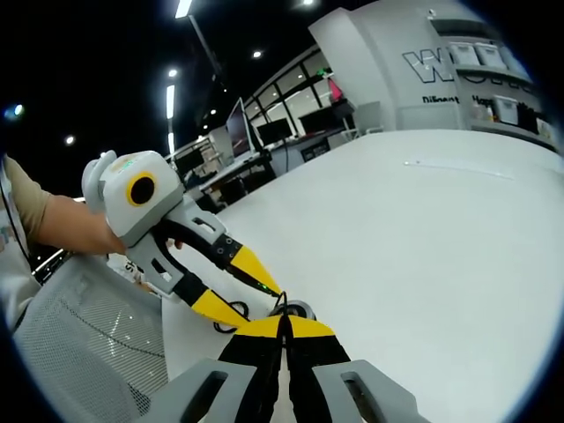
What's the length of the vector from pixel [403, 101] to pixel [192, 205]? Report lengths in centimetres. 189.0 cm
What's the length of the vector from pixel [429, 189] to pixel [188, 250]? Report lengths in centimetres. 51.6 cm
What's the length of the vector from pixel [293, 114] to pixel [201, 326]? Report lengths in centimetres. 342.5 cm
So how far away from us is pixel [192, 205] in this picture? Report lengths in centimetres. 16.4 cm
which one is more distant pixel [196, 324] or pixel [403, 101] Pixel [403, 101]
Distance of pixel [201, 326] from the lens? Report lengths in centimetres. 18.3 cm
